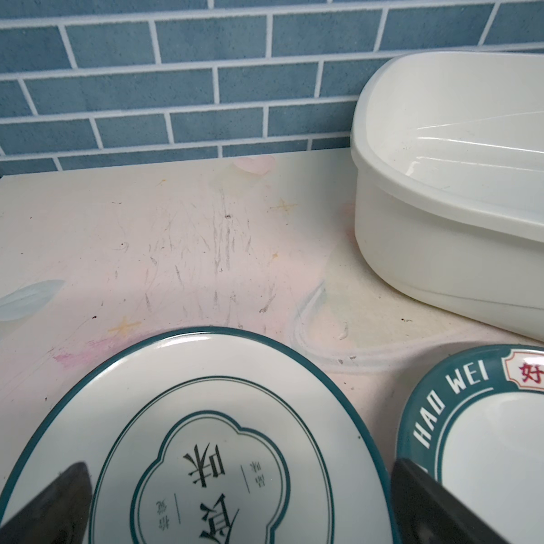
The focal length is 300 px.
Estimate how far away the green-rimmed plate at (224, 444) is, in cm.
15.6
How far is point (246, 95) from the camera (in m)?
0.370
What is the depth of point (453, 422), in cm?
16.9
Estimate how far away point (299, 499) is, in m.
0.150
